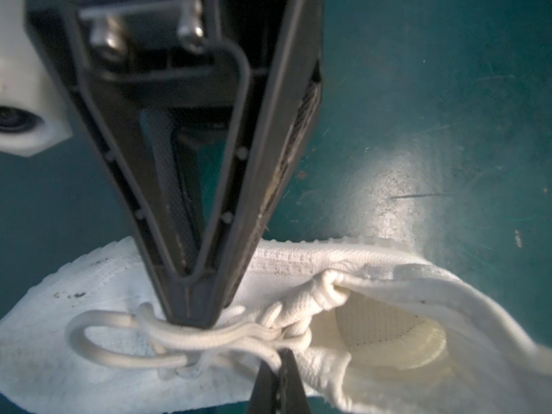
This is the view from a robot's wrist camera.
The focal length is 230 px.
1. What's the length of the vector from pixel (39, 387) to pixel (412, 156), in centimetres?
Approximately 25.4 centimetres.
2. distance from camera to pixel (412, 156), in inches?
Around 6.8 inches.
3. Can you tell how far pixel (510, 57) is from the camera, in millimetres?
I'd estimate 194 millimetres.
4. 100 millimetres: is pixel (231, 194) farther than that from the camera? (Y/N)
N
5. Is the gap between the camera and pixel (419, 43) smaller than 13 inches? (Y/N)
Y
